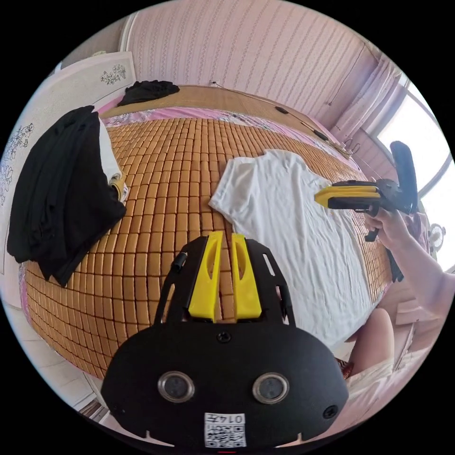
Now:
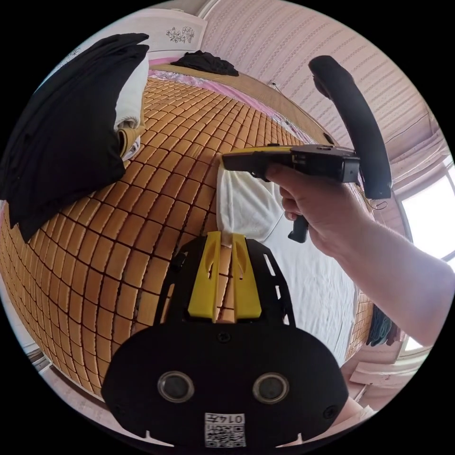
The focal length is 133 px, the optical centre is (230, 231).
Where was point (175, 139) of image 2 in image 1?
[149, 174]
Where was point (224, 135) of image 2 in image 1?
[182, 155]
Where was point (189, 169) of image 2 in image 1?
[166, 191]
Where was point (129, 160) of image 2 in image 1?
[124, 201]
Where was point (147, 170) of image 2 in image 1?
[139, 203]
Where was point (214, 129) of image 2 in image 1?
[173, 154]
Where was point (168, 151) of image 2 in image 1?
[148, 185]
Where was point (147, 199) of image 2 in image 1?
[147, 221]
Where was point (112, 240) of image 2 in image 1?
[133, 253]
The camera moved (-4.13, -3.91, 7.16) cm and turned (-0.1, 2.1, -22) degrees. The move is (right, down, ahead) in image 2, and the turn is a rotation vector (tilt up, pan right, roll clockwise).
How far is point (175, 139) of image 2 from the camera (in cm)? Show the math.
In image 1: (149, 174)
Lens distortion: too large to triangulate
Estimated depth ≈ 19.1 cm
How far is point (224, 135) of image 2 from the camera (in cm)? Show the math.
In image 1: (182, 155)
Lens distortion: too large to triangulate
Estimated depth ≈ 23.9 cm
